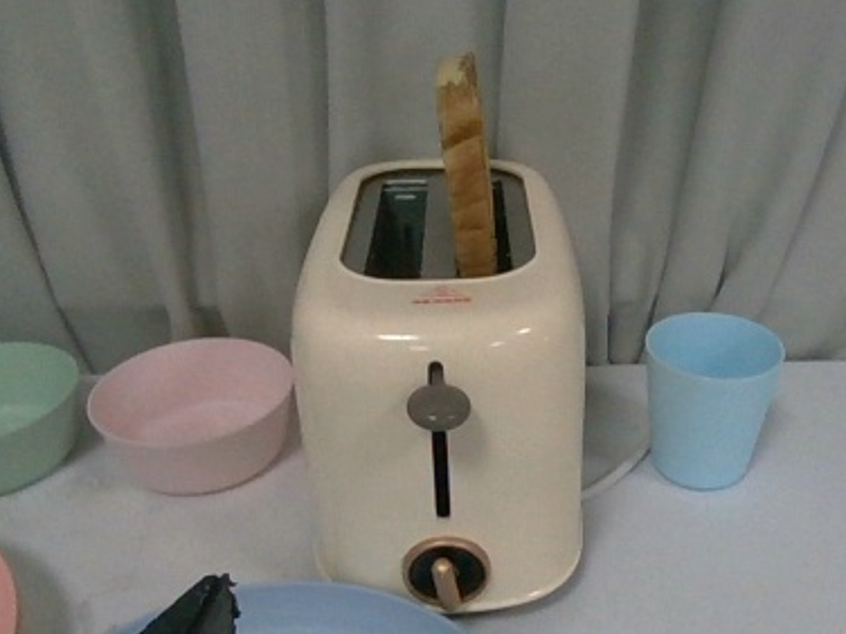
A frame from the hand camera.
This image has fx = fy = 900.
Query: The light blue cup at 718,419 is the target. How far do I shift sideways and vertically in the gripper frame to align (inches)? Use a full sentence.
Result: Aligning the claw with the light blue cup at 718,419 in the gripper's own frame takes 4.5 inches right and 7.6 inches down.
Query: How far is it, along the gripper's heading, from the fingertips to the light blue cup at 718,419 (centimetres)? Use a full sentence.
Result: The forward distance from the fingertips along the tool axis to the light blue cup at 718,419 is 33.6 centimetres.
